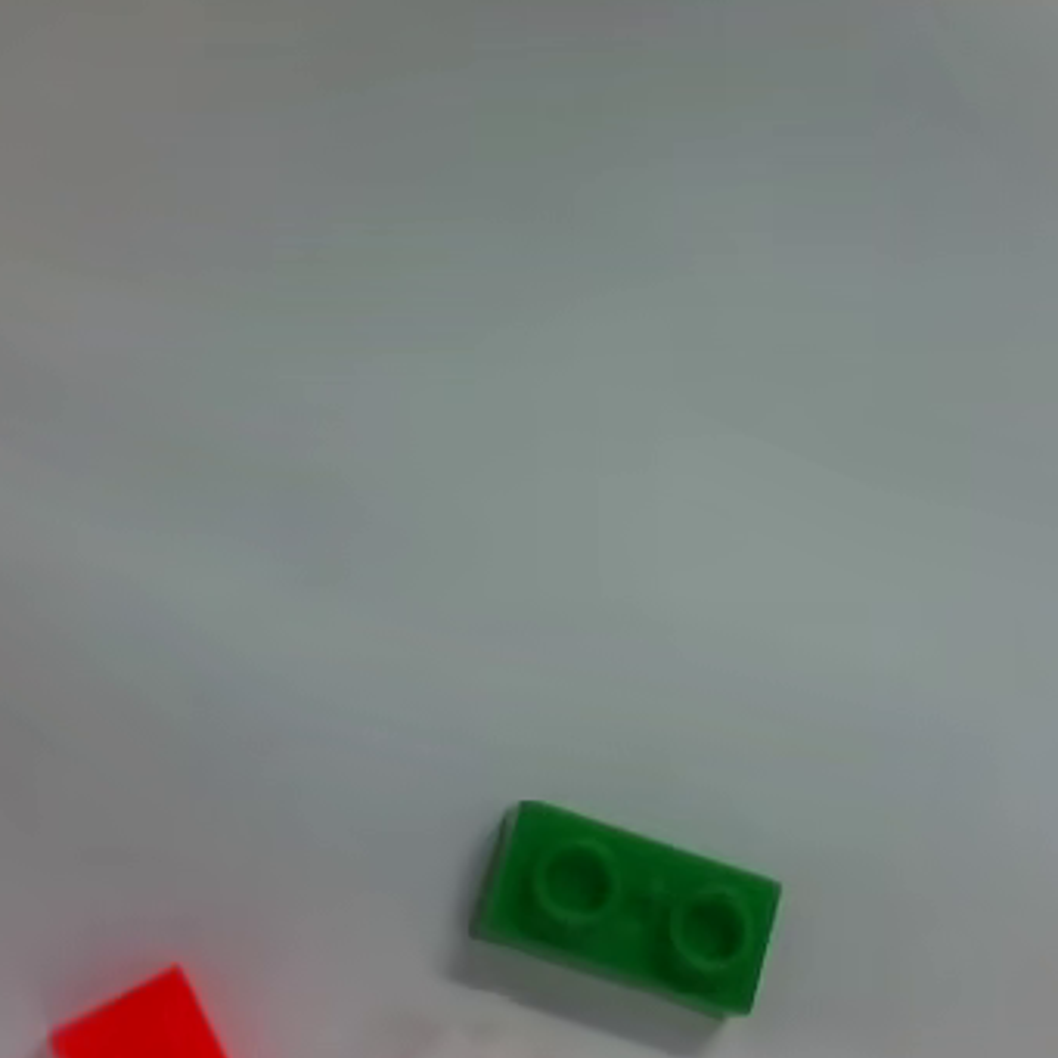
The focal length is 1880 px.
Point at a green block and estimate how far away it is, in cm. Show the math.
Position in the image: (622, 907)
Edge pixels: (490, 863), (764, 954)
Span in pixels = sqrt((764 - 490)**2 + (954 - 863)**2) = 289 px
Actual span ~ 3.2 cm
Depth = focal length * actual span / span in pixels = 1880 * 3.2 / 289 = 20.8 cm
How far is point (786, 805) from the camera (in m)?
0.225
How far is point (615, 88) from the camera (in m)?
0.246
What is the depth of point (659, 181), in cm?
24.4
